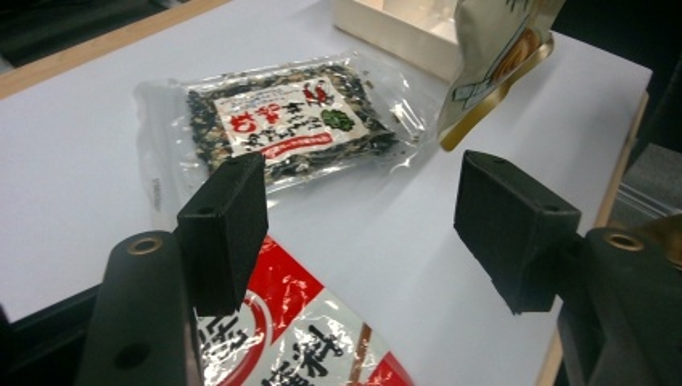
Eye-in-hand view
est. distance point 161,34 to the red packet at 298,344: 15.7 inches.
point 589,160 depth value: 13.6 inches.
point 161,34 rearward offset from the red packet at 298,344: 8.0 inches.
